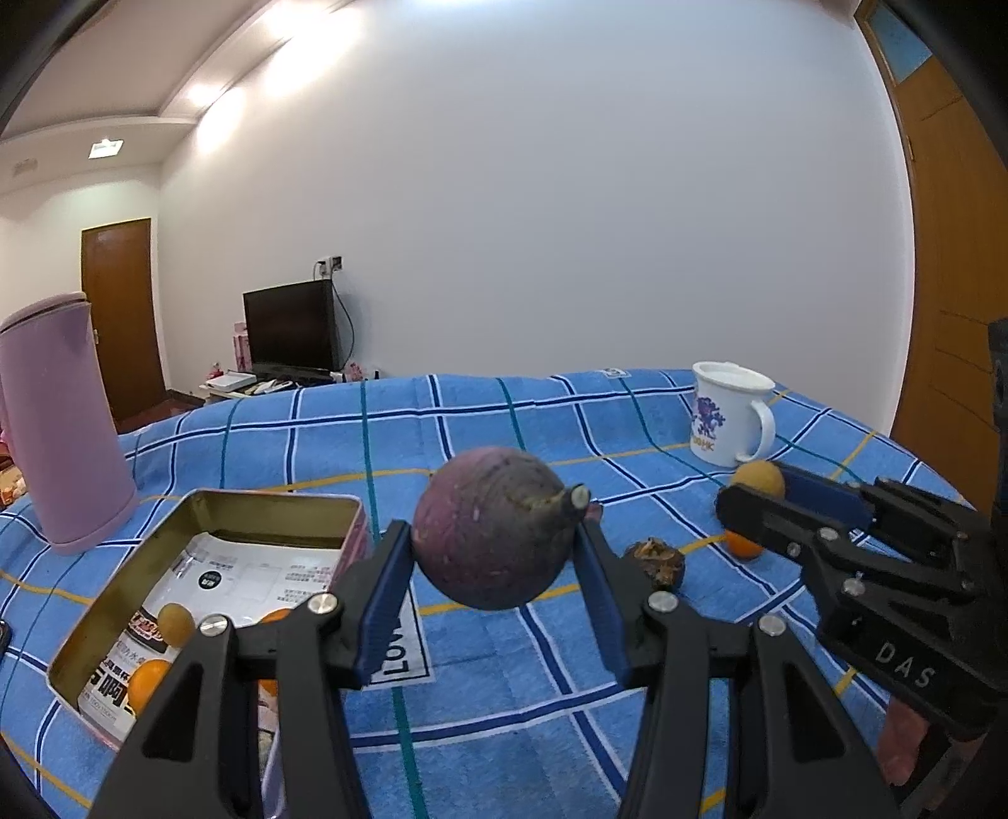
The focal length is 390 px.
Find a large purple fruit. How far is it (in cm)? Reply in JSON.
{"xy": [495, 518], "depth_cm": 9.8}
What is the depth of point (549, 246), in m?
1.246
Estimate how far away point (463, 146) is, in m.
1.209
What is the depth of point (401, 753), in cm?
11.9
